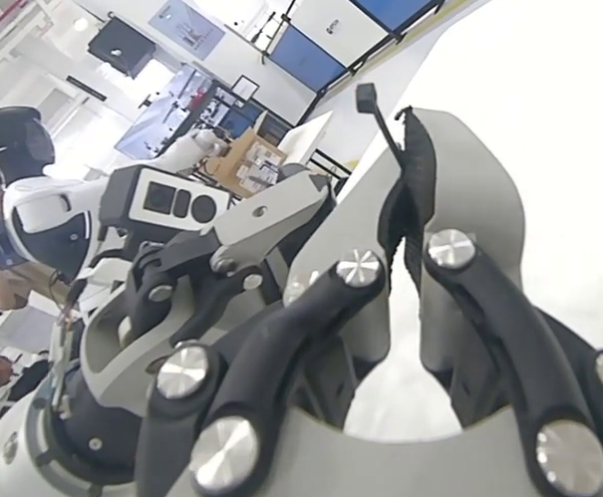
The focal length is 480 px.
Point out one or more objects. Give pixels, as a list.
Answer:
- zip tie (370,99)

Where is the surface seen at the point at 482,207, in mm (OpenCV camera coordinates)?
(40, -9, 93)

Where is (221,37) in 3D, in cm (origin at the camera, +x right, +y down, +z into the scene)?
(-83.3, -231.8, 484.3)

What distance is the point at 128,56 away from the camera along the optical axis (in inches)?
186.54

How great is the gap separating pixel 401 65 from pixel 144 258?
11.255 ft

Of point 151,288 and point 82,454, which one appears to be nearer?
point 151,288

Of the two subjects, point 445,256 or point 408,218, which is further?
point 408,218

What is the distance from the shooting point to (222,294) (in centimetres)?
19.6

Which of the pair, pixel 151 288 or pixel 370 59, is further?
pixel 370 59

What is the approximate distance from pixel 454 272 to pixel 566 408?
2.9 cm

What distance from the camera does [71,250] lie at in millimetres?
1649

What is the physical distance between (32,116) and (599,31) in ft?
6.224

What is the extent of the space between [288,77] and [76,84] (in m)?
2.386

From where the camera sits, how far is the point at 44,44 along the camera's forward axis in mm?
5408

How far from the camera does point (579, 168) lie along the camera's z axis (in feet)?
0.785

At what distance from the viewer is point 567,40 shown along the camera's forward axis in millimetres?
311

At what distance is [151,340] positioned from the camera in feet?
0.656

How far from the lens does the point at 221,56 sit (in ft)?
15.902
